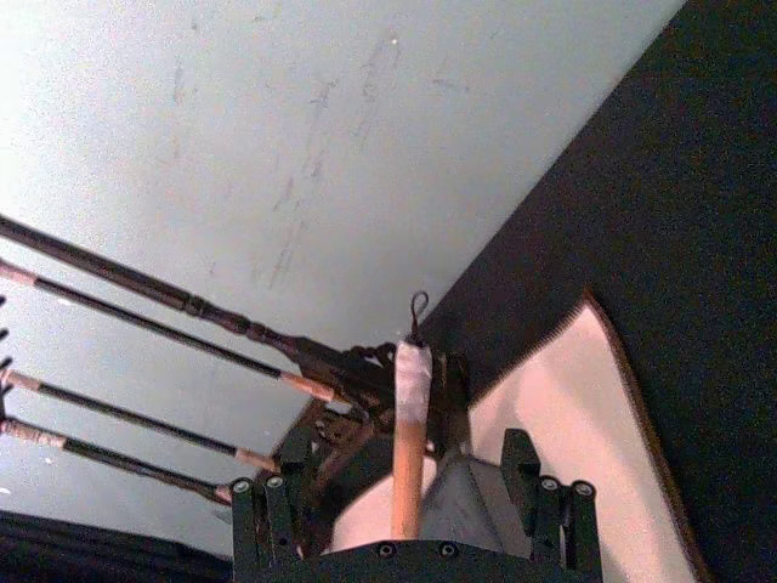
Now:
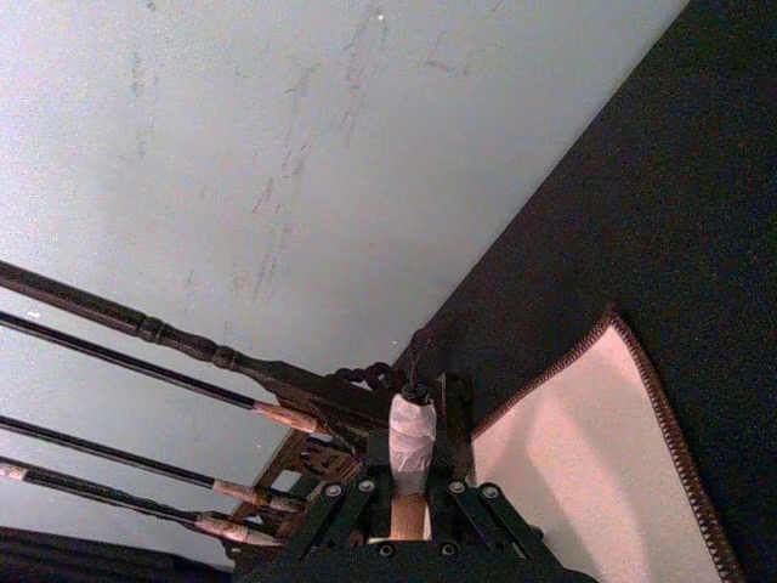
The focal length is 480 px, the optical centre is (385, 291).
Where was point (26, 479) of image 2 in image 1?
[64, 447]
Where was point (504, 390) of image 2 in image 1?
[497, 366]
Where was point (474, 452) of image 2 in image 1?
[470, 422]
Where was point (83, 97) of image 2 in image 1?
[128, 106]
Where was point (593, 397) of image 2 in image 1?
[570, 366]
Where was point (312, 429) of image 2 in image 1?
[330, 397]
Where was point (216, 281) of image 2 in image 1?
[238, 272]
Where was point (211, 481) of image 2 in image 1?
[233, 450]
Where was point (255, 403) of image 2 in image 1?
[281, 373]
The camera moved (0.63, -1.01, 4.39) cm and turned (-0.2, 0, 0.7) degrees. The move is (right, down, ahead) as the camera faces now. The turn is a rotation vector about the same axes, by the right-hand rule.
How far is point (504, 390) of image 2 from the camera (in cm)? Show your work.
Same point in image 1: (497, 366)
Lens distortion: small
Corrected for the turn = (497, 366) rotated by (0.2, 0, -0.7) degrees = (498, 363)
Disparity in y = 363 - 390 = -27 px
Pixels from centre = 363 - 291 = 72 px
Depth = (focal length * move down - pixels from centre * move ahead) / disparity = (480 * (-1.01) - 72 * 4.39) / (-27) = (-484.8 - 316.08) / (-27) = -800.88 / (-27) = 29.7 cm
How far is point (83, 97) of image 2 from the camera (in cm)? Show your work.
Same point in image 1: (128, 106)
Lens distortion: small
Corrected for the turn = (128, 106) rotated by (0.2, 0, -0.7) degrees = (125, 107)
Disparity in x = 125 - 83 = 42 px
Pixels from centre = 125 - 385 = -260 px
Depth = (focal length * move right - pixels from centre * move ahead) / disparity = (480 * 0.63 - (-260) * 4.39) / 42 = (302.4 - (-1141.4)) / 42 = 1443.8 / 42 = 34.4 cm
